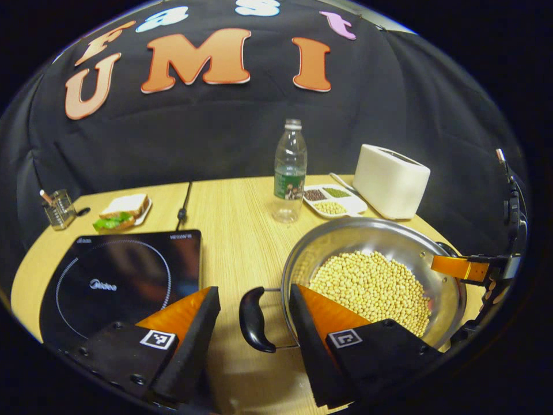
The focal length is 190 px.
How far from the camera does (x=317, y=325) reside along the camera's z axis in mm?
87

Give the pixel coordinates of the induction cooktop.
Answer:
[122,282]

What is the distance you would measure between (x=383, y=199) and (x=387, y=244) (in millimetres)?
184

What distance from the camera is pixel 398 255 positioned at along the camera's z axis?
0.894 feet

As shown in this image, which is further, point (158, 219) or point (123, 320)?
point (158, 219)

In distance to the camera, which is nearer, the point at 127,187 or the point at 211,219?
the point at 211,219

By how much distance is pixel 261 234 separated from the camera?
0.361m

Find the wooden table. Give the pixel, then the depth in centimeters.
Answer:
[238, 230], 36.5 centimeters

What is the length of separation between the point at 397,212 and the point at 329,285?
31.6cm

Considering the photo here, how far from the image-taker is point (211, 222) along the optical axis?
0.384 metres

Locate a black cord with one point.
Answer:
(182, 211)

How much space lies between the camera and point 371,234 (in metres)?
0.292

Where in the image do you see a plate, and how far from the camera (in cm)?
(143, 216), 36.2 cm

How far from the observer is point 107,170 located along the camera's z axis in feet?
1.553

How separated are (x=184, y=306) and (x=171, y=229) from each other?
0.299 meters

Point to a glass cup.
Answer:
(59, 210)

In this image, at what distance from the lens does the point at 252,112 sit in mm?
526

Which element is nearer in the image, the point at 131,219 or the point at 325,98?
the point at 131,219

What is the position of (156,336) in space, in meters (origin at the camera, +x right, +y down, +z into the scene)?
(-0.055, 0.073, 0.053)

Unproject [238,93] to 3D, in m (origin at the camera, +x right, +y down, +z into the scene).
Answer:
(-0.104, -0.419, 0.480)

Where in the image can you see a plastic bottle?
(290,173)

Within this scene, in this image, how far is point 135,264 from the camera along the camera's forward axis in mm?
191
